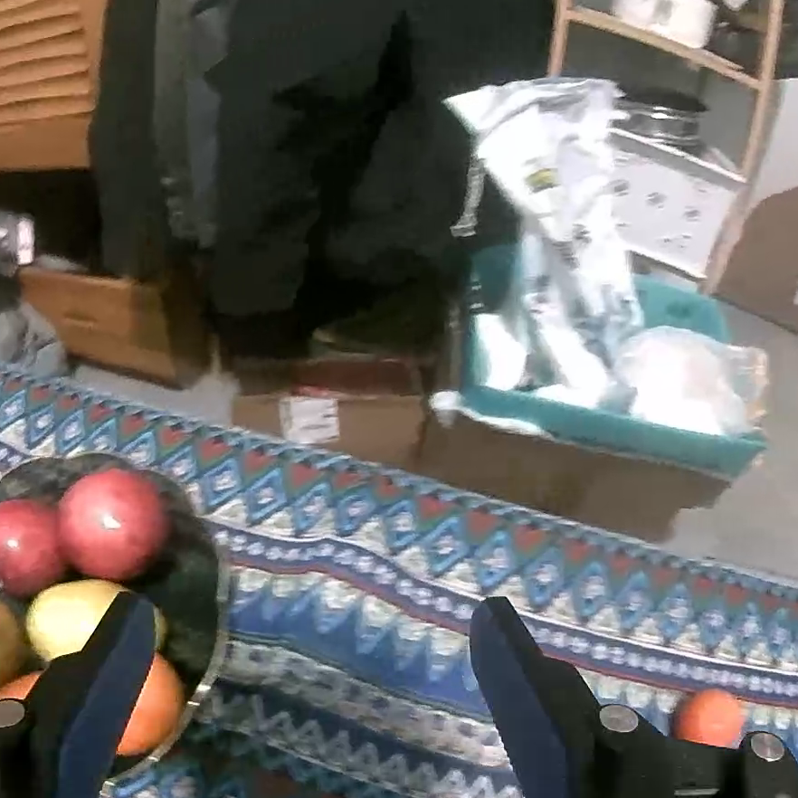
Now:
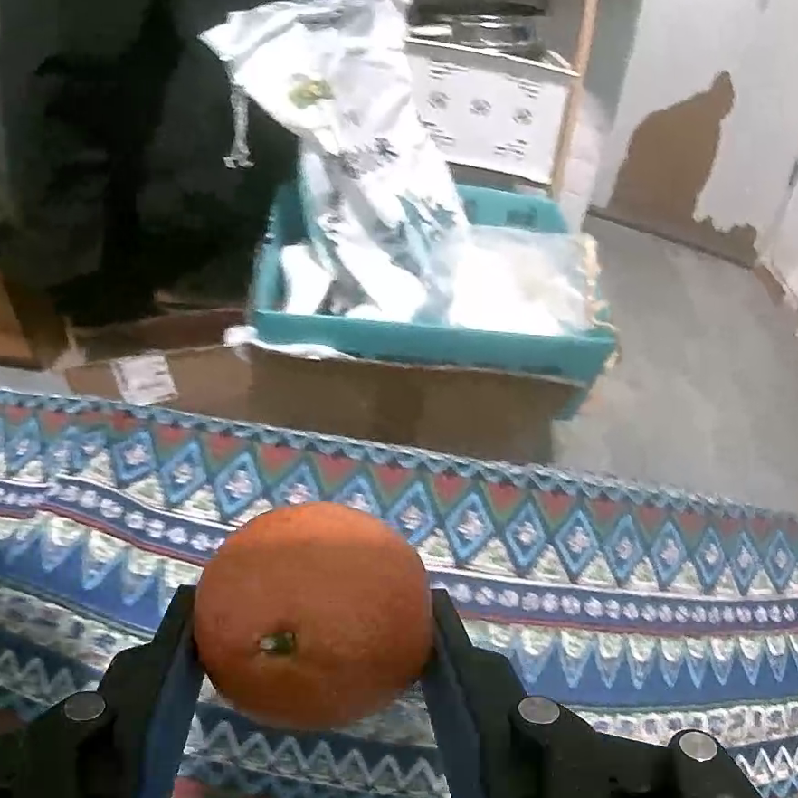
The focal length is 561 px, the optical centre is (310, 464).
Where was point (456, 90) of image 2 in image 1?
[637, 180]
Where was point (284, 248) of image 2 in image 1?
[481, 317]
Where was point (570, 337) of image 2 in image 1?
[729, 438]
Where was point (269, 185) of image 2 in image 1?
[465, 251]
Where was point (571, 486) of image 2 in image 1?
[746, 580]
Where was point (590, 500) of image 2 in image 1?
[758, 594]
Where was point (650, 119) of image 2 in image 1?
[766, 203]
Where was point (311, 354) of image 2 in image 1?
[515, 429]
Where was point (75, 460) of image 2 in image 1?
[343, 521]
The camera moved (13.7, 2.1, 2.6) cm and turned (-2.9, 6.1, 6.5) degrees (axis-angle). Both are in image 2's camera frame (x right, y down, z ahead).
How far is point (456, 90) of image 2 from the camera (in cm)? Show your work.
Match in image 1: (637, 180)
Lens distortion: too large to triangulate
Estimated depth ≈ 55.9 cm
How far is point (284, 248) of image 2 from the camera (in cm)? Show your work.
Match in image 1: (481, 317)
Lens distortion: too large to triangulate
Estimated depth ≈ 59.8 cm
